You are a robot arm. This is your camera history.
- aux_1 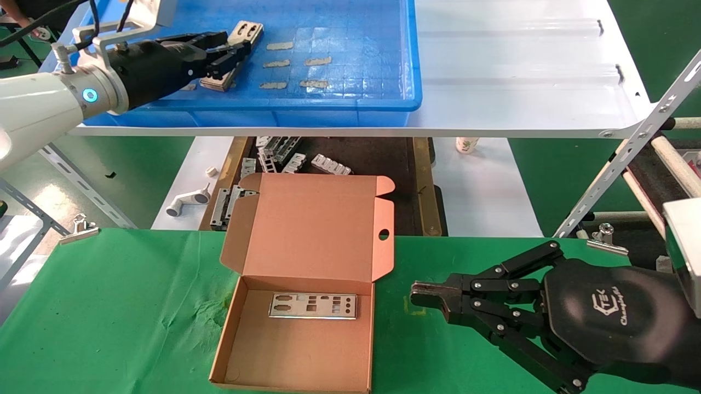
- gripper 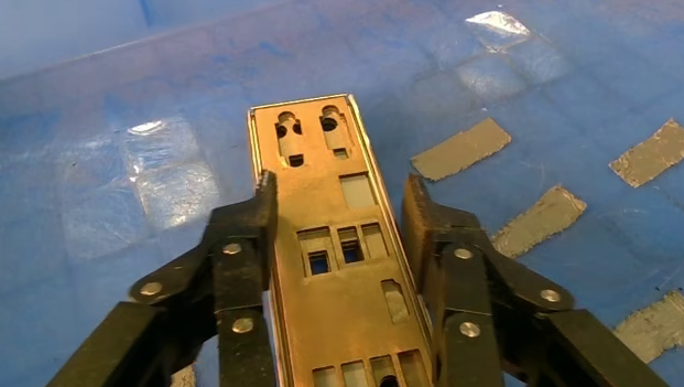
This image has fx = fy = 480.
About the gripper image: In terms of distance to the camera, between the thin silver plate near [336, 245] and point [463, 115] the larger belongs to point [463, 115].
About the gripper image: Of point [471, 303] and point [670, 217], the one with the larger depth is point [670, 217].
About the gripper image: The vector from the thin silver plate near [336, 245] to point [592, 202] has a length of 11 cm.
